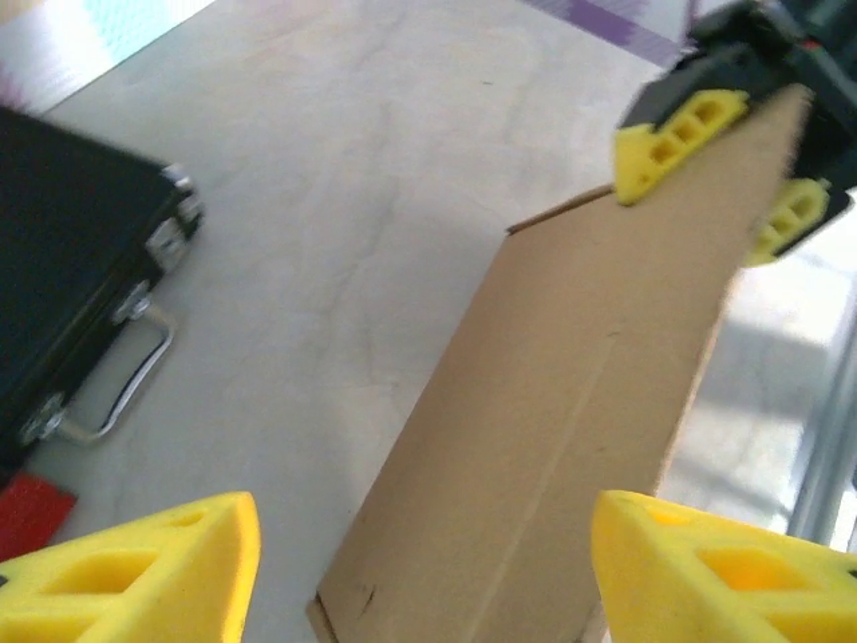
how far sideways is the black case near (99, 220) from the tool tip
Answer in centimetres. Count left as positive.
=> 22.5
By how much should the gripper move forward to bring its tips level with the box near (555, 398), in centimetres?
=> 11.5
how far do the fingers have to go forward to get to the black case near (99, 220)
Answer in centimetres.
=> 29.3
what sideways move puts the gripper in line with the box near (555, 398), in centimetres? Positive means left.
=> -5.5
